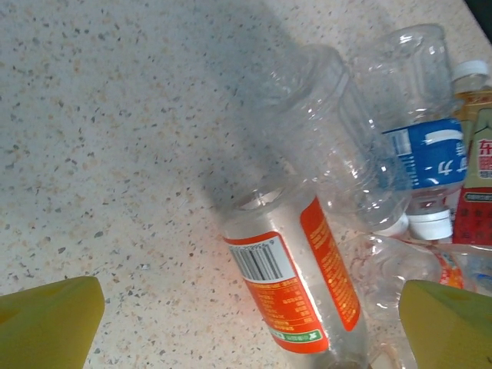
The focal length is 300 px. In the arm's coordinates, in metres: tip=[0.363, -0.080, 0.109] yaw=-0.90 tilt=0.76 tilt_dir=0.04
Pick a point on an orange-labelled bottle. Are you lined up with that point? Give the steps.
Orange-labelled bottle: pixel (296, 284)
Spot straight below the gripper: (170, 258)
Gap right in the picture ≈ 0.048 m
Gap up in the picture ≈ -0.009 m
Picture right, in the arm's axes = (cos(yaw), sin(yaw)) = (cos(-0.90), sin(-0.90)) = (0.622, -0.783)
Picture up, in the arm's axes = (-sin(yaw), cos(yaw)) = (0.783, 0.622)
Move = gap right · picture right + gap up · picture up = 0.048 · (0.622, -0.783) + (-0.009) · (0.783, 0.622) = (0.023, -0.043) m
Target = tip + move = (0.363, -0.080) + (0.023, -0.043) = (0.386, -0.123) m
Distance to move = √(0.023² + (-0.043)²) = 0.049 m
Lined up (within 0.02 m)? 0.049 ≥ 0.02, so no
